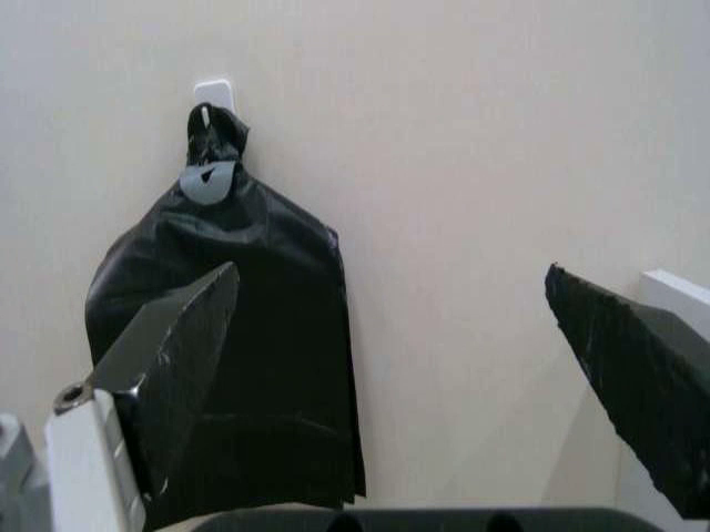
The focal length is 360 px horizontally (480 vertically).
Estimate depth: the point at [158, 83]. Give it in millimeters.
471 mm

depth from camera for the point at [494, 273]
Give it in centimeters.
51.4 cm

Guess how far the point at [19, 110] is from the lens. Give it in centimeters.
47.8 cm

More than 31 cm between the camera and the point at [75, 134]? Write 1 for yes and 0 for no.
1

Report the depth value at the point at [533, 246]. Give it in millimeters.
506 mm

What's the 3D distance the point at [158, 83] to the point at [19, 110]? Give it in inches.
7.5 in

